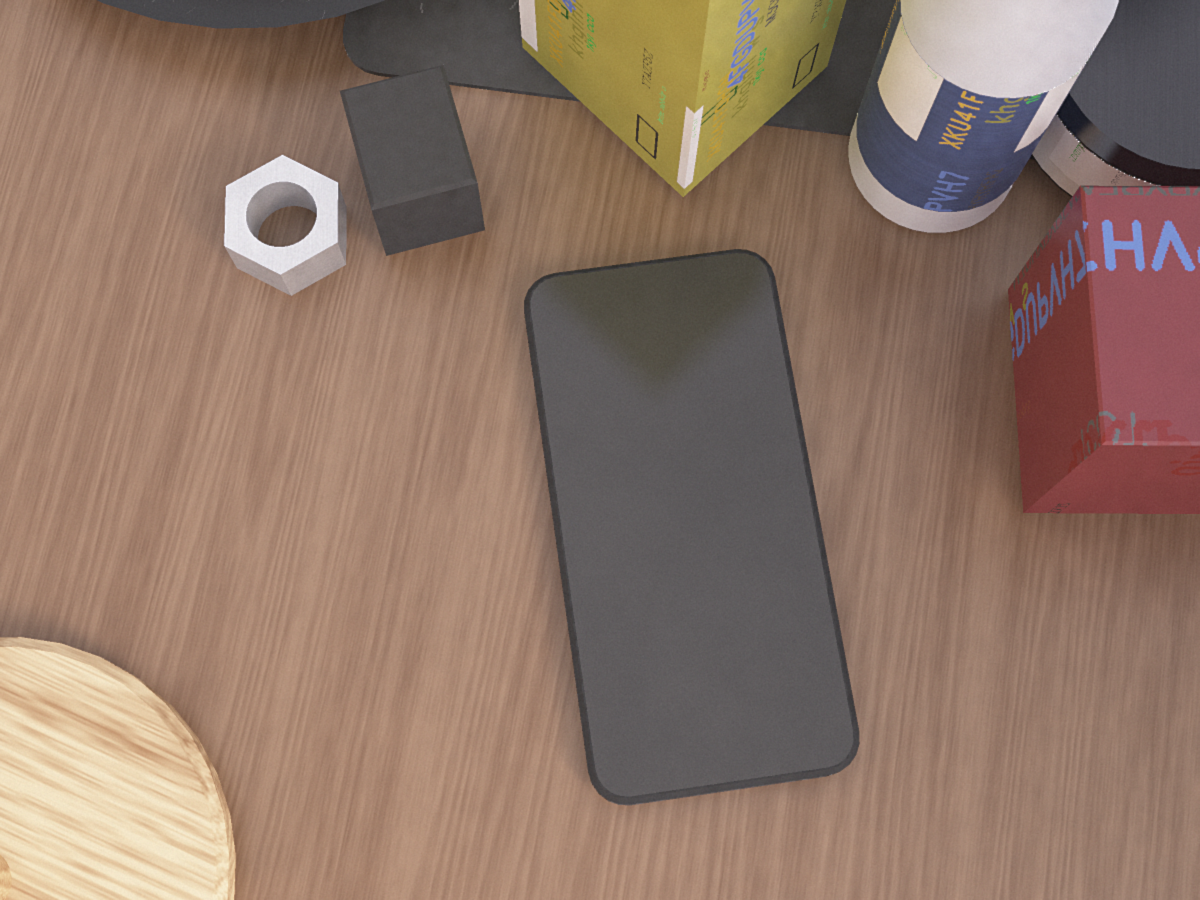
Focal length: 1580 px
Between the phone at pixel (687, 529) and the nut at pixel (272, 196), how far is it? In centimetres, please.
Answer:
15.6
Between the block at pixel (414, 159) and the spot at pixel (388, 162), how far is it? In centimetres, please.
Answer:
0.7
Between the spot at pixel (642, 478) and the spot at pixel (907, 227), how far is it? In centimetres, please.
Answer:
11.2
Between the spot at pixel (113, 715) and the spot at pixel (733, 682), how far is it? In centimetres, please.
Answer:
16.5
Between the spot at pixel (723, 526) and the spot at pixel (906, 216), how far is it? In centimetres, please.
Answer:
10.8
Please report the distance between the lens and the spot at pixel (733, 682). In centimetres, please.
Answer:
42.6
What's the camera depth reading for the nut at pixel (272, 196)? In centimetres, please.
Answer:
46.2
